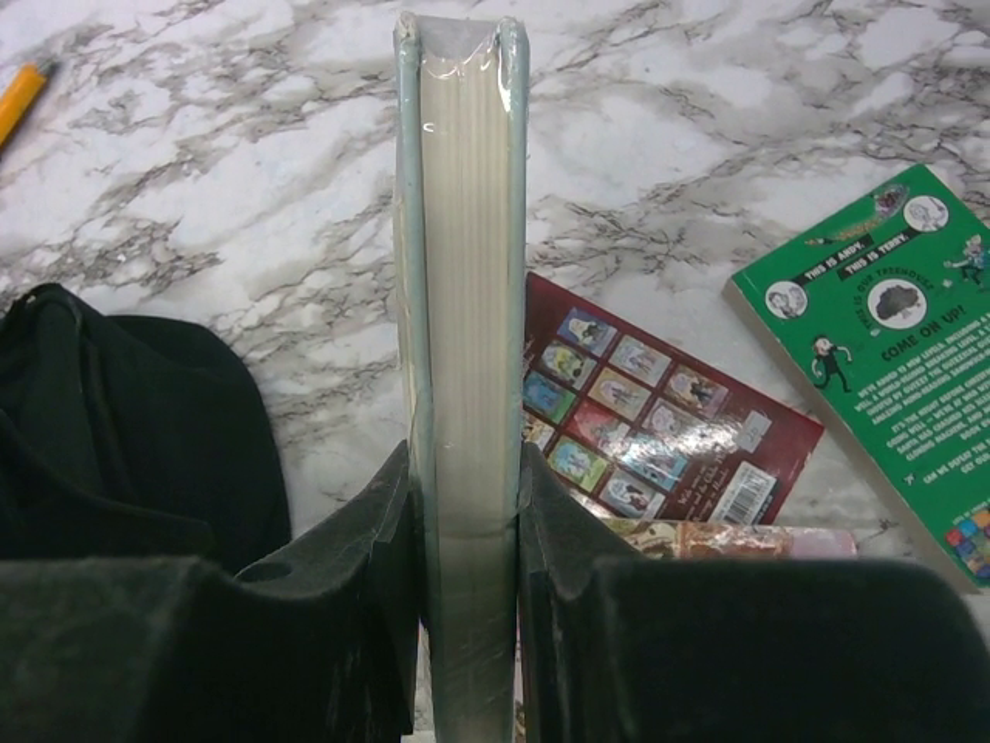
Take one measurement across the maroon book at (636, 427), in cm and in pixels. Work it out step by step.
Actual size ≈ 10.0 cm
Endpoints: (597, 502), (677, 350)
Size in the image = √((677 − 597)² + (502 − 350)²) = 172 px
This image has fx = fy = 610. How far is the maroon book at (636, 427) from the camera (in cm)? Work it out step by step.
Distance from the camera = focal length × actual size ÷ size in the image = 610 × 10.0 ÷ 172 = 35.5 cm
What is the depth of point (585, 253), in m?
0.390
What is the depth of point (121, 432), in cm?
31.5
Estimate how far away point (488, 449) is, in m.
0.100
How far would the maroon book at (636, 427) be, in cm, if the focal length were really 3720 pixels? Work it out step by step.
Distance from the camera = focal length × actual size ÷ size in the image = 3720 × 10.0 ÷ 172 = 216.3 cm
